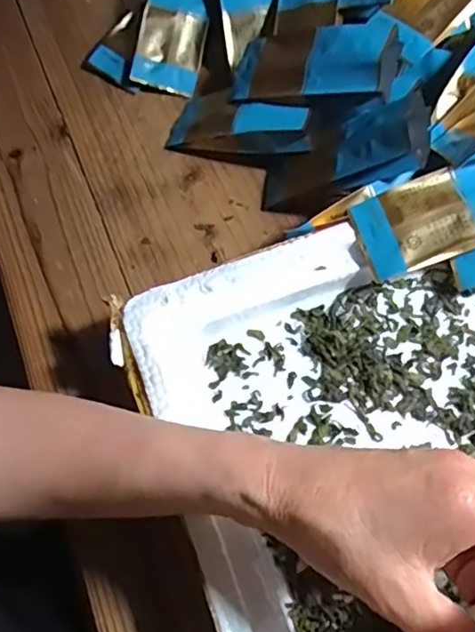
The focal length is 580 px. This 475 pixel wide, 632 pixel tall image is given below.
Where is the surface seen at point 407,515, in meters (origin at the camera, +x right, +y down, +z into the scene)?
(0.068, 0.079, 0.227)

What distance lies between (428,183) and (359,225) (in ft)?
0.165

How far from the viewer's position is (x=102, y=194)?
18.45 inches

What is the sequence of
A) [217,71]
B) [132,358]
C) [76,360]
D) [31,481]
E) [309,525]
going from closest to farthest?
[309,525], [31,481], [132,358], [76,360], [217,71]

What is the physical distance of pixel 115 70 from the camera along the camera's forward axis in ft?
1.762

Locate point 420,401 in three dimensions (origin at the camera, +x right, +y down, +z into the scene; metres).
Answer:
(0.113, 0.053, 0.353)

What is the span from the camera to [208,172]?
0.475 m

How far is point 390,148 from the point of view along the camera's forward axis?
37.4 centimetres

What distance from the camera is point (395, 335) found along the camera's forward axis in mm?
376

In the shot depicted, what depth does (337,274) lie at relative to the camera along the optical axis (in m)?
0.379

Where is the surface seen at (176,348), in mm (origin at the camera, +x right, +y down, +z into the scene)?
(-38, 20, 362)

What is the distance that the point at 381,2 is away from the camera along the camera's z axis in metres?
0.441

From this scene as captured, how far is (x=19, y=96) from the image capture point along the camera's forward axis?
0.490m

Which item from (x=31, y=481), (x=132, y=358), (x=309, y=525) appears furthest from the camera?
(x=132, y=358)

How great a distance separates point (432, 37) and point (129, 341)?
1.016 ft

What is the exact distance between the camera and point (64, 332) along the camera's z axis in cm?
41.7

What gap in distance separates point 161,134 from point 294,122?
0.430ft

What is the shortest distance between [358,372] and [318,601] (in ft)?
0.439

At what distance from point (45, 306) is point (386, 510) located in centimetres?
28.1

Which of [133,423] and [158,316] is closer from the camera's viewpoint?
[133,423]

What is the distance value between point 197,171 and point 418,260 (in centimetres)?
20.7

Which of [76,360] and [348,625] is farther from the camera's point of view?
[76,360]

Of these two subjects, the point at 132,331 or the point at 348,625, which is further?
the point at 132,331
